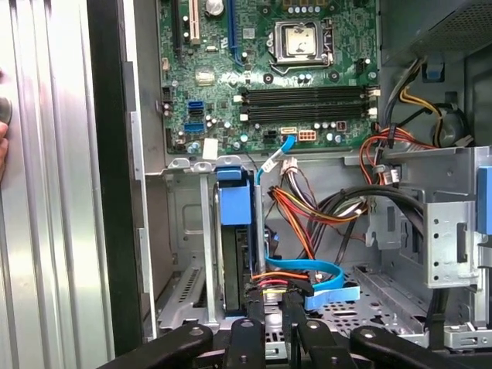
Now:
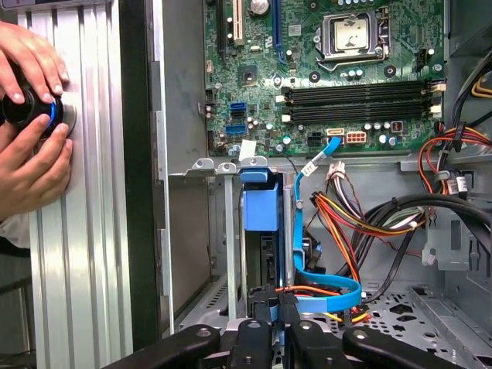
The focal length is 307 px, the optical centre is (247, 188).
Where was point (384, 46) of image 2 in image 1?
[329, 53]
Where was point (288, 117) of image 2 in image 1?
[245, 116]
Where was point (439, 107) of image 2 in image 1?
[375, 109]
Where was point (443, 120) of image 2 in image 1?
[378, 120]
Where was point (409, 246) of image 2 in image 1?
[353, 231]
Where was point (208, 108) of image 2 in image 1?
[166, 106]
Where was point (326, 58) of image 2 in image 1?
[278, 61]
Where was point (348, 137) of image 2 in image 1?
[300, 135]
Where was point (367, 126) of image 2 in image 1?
[316, 125]
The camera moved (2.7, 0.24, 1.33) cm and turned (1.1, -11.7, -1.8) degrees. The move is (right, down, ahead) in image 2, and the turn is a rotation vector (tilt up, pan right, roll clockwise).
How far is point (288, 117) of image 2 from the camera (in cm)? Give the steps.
Same point in image 1: (245, 116)
Lens distortion: small
With the camera's turn undone = (245, 116) rotated by (-1.1, 11.7, 1.8) degrees = (311, 122)
Disparity in x = 311 - 288 = 23 px
Pixels from centre = 311 - 247 = 64 px
Depth = (focal length · move right - pixels from centre · move ahead) / disparity = (307 · 2.7 - 64 · 1.33) / 23 = (828.9 - 85.12) / 23 = 743.78 / 23 = 32.3 cm
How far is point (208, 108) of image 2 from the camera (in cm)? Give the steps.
Same point in image 1: (166, 106)
Lens distortion: small
With the camera's turn undone = (166, 106) rotated by (-1.1, 11.7, 1.8) degrees = (233, 113)
Disparity in x = 233 - 208 = 25 px
Pixels from centre = 233 - 247 = -14 px
Depth = (focal length · move right - pixels from centre · move ahead) / disparity = (307 · 2.7 - (-14) · 1.33) / 25 = (828.9 - (-18.62)) / 25 = 847.52 / 25 = 33.9 cm
